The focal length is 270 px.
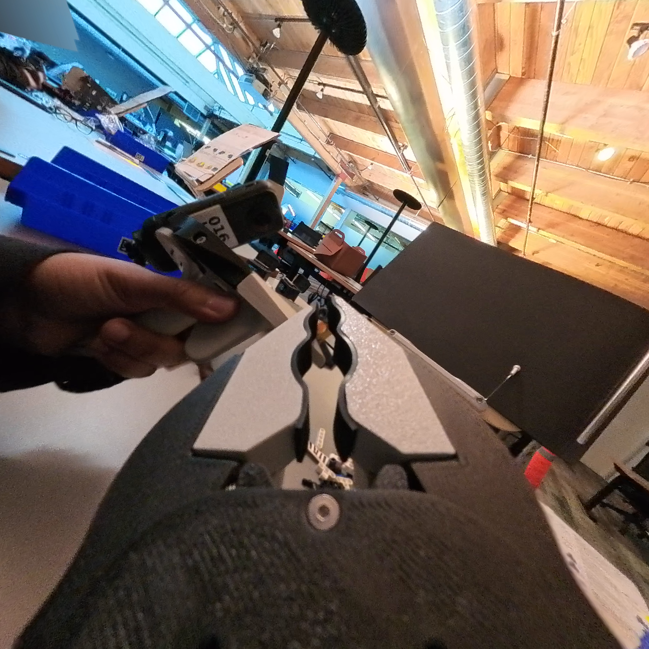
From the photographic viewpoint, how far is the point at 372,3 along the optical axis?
216.1 centimetres

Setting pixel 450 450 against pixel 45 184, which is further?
pixel 45 184

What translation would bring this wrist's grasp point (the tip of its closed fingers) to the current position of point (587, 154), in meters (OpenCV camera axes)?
(3.134, -2.002, 3.086)

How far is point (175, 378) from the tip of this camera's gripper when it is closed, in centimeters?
24.1

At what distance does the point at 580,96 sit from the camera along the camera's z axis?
2.578 metres

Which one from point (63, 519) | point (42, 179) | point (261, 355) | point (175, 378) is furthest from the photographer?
point (42, 179)

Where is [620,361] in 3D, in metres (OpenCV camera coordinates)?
(0.463, 0.058, 0.426)

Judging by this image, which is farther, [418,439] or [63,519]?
[63,519]

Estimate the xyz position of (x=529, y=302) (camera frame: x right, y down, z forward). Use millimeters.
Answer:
(381, -41, 507)

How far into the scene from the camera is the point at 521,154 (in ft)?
12.619

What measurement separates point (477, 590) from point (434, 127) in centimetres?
433.7

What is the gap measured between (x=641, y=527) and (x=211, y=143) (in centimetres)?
587.4

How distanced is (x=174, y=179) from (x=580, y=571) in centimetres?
258.2

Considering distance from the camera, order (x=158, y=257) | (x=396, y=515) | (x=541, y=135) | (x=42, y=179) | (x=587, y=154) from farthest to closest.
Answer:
(x=587, y=154) > (x=541, y=135) > (x=42, y=179) > (x=158, y=257) > (x=396, y=515)

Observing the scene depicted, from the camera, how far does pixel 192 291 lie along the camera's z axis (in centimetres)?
15.3

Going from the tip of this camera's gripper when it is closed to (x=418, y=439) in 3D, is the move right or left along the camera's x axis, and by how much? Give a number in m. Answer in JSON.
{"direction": "right", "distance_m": 0.023}

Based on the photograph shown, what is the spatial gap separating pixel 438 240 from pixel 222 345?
61.7 cm

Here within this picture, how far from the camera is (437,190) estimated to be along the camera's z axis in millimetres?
4379

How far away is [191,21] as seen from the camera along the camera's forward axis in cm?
469.5

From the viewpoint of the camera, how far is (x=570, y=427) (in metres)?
0.410

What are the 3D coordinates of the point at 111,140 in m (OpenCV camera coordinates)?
(-1.160, -1.000, 1.479)

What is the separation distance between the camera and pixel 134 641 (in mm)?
37

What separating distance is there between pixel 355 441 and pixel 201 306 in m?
0.118

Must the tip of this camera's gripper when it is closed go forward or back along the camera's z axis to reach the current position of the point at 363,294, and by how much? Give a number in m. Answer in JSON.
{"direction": "forward", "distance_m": 0.473}

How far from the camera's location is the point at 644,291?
4.723 m

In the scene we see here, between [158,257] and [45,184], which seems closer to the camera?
[158,257]

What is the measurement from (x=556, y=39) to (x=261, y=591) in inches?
123.66
